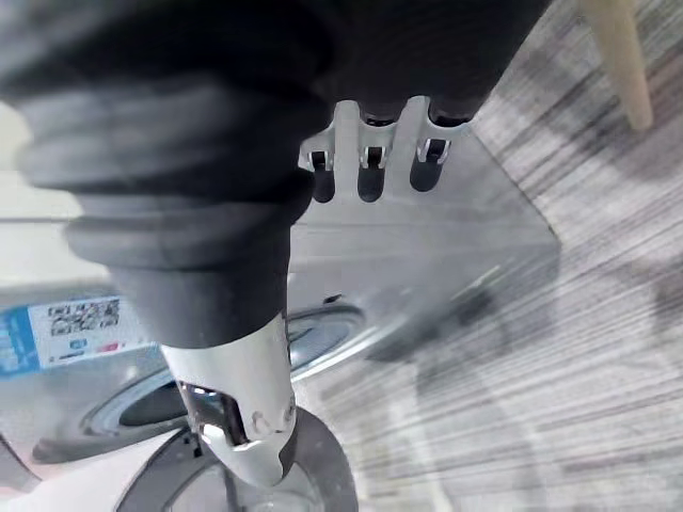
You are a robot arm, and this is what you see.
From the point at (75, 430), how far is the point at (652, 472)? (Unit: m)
0.704 metres.
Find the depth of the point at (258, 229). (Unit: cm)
6.1 centimetres.
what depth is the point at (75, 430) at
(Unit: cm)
29.4 centimetres.
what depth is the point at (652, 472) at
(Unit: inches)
16.9 inches.
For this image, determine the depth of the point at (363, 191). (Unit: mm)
179 millimetres.
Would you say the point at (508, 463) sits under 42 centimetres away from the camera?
No.
